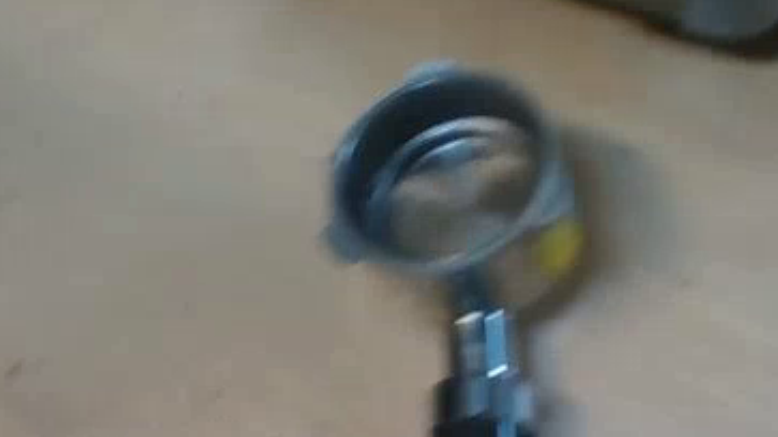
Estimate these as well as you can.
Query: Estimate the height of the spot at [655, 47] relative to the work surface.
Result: About 0.0cm.
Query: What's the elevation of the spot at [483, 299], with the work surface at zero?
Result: About 2.3cm.
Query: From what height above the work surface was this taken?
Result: About 31.2cm.
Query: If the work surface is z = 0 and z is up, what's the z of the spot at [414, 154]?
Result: About 1.8cm.
